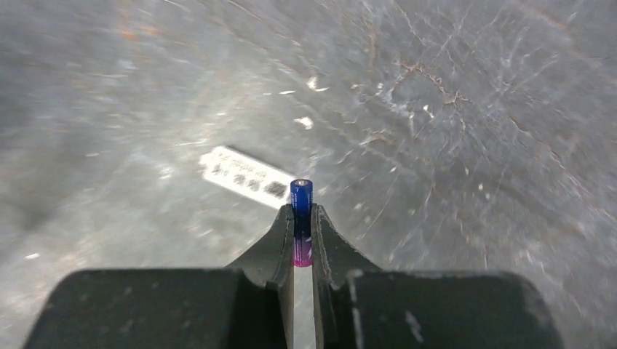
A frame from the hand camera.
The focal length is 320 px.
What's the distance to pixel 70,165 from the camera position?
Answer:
22.7 centimetres.
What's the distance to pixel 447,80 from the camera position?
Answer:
19.2 centimetres.
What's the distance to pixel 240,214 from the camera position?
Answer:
21.7 centimetres.
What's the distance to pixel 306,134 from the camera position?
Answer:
20.6 centimetres.
